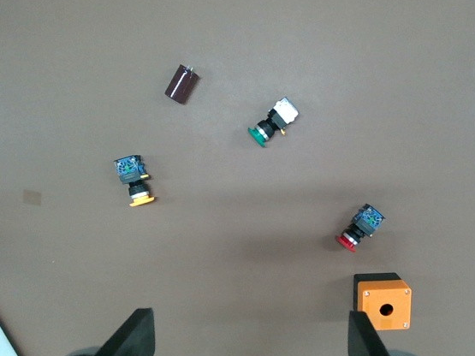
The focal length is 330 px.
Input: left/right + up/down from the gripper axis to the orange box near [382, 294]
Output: Move the gripper 0.18 metres to the right and 0.14 metres down.
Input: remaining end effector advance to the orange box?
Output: Roughly 0.34 metres.
